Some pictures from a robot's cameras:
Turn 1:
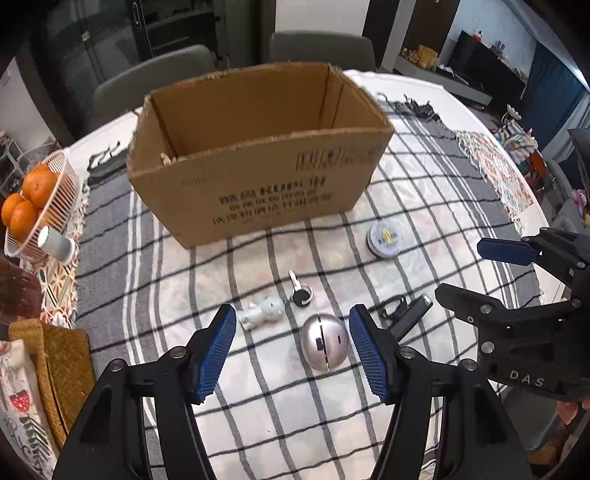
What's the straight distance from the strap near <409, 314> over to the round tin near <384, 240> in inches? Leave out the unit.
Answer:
3.9
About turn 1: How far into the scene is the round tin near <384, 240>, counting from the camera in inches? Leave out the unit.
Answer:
10.8
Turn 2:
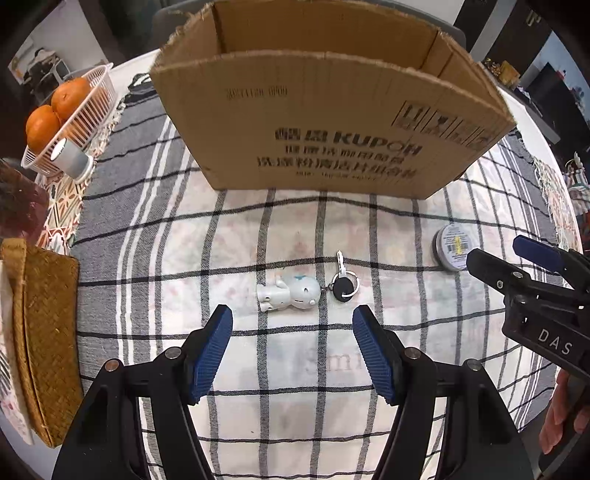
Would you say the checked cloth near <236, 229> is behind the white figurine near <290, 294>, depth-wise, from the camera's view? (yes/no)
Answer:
yes
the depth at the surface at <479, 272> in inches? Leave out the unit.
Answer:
4.4
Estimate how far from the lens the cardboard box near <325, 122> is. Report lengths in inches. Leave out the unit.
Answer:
4.7
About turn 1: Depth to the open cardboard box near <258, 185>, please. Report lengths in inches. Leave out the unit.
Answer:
7.7
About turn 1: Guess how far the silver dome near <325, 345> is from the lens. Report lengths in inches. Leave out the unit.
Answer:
8.3
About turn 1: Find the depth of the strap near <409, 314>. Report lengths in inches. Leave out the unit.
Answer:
9.1
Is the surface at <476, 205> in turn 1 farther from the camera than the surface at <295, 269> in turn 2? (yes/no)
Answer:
yes
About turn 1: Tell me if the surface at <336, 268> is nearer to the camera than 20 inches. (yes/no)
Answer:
yes
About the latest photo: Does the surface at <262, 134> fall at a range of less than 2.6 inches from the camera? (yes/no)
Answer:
no
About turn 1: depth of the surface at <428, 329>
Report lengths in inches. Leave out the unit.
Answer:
9.8
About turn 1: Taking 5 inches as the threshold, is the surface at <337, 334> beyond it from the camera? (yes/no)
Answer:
yes
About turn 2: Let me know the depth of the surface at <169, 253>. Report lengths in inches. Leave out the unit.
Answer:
8.0
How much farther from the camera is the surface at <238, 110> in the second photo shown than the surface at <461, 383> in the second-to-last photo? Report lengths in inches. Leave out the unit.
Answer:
2.3
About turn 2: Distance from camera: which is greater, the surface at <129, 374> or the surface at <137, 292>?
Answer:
surface at <137, 292>
